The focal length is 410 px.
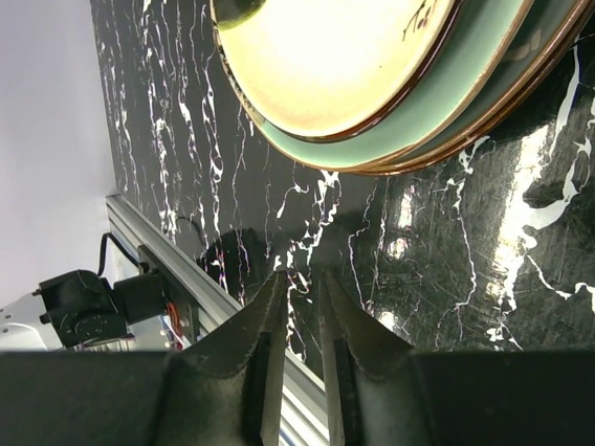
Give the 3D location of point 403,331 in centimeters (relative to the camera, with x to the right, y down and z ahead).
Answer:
(6.3, 6.4, 23.9)

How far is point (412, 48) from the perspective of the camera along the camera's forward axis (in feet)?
0.439

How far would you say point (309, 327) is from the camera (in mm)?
320

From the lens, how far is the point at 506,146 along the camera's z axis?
168 mm

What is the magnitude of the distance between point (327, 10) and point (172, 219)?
395mm

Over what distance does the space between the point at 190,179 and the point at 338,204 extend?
0.777 feet

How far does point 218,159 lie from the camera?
0.383 metres

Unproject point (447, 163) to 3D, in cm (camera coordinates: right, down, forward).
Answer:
(7.1, -2.8, 19.2)

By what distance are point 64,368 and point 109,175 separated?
2.729ft

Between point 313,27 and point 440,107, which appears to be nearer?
point 440,107

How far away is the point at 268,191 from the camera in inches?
12.80

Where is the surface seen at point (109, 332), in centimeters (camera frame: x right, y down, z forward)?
(-23.4, 13.6, 51.2)

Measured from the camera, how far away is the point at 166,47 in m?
0.421

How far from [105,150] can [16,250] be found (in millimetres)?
238

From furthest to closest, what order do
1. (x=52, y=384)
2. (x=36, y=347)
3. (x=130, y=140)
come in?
1. (x=130, y=140)
2. (x=36, y=347)
3. (x=52, y=384)

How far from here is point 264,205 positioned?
334mm

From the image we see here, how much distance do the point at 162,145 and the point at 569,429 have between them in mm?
505

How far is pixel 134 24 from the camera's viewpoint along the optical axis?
481 mm

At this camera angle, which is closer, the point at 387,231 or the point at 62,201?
the point at 387,231

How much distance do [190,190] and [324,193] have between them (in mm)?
229

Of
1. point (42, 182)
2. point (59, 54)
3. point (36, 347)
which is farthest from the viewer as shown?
point (42, 182)

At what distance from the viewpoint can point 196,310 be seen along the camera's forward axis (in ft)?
1.690

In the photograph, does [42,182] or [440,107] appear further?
[42,182]
